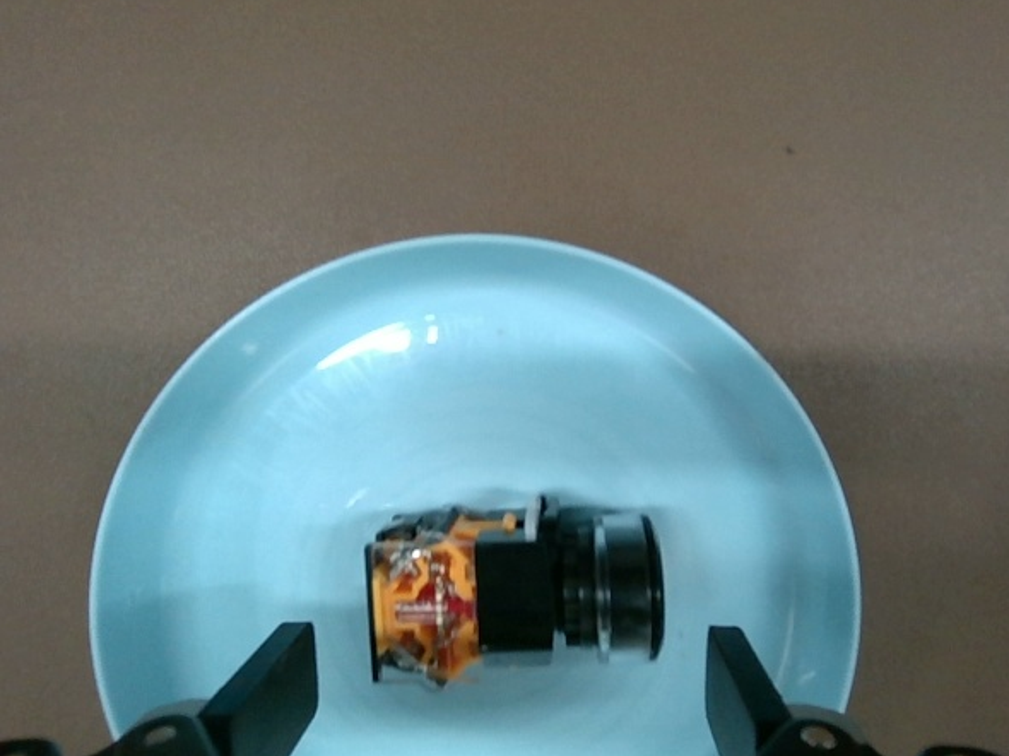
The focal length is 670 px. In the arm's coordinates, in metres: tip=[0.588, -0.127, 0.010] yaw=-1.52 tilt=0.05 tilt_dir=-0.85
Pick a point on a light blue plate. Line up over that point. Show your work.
Light blue plate: pixel (479, 337)
Going straight down, the gripper lands at: (511, 663)
Offset right in the picture ≈ -0.006 m
Offset up in the picture ≈ 0.080 m
Picture right, in the arm's axes = (cos(yaw), sin(yaw)) = (cos(-1.52), sin(-1.52)) = (0.051, -0.999)
Picture up, in the arm's axes = (-sin(yaw), cos(yaw)) = (0.999, 0.051)
Move = offset right × picture right + offset up × picture up = -0.006 × (0.051, -0.999) + 0.080 × (0.999, 0.051) = (0.080, 0.010) m
Goal = tip + move = (0.588, -0.127) + (0.080, 0.010) = (0.668, -0.117) m
Length of the move = √(0.080² + 0.010²) = 0.081 m
Lined up already (within 0.02 m)? 0.081 ≥ 0.02, so no
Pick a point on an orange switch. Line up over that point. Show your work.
Orange switch: pixel (515, 594)
Going straight down, the gripper lands at: (511, 663)
Offset right in the picture ≈ 0.002 m
Offset up in the picture ≈ 0.022 m
Picture right, in the arm's axes = (cos(yaw), sin(yaw)) = (cos(-1.52), sin(-1.52)) = (0.051, -0.999)
Picture up, in the arm's axes = (-sin(yaw), cos(yaw)) = (0.999, 0.051)
Move = offset right × picture right + offset up × picture up = 0.002 × (0.051, -0.999) + 0.022 × (0.999, 0.051) = (0.022, -0.001) m
Goal = tip + move = (0.588, -0.127) + (0.022, -0.001) = (0.610, -0.128) m
Length of the move = √(0.022² + (-0.001)²) = 0.022 m
Lined up already (within 0.02 m)? 0.022 ≥ 0.02, so no
